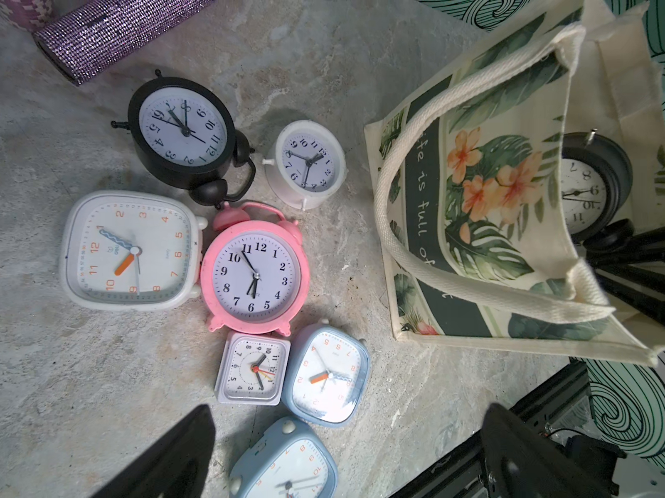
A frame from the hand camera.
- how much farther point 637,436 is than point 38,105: 0.29 m.
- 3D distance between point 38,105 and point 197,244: 0.18 m.
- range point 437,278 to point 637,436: 0.74 m.
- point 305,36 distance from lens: 0.39 m.
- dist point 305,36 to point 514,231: 0.36 m.
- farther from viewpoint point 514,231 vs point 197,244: Point 197,244.
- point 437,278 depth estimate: 0.24 m.
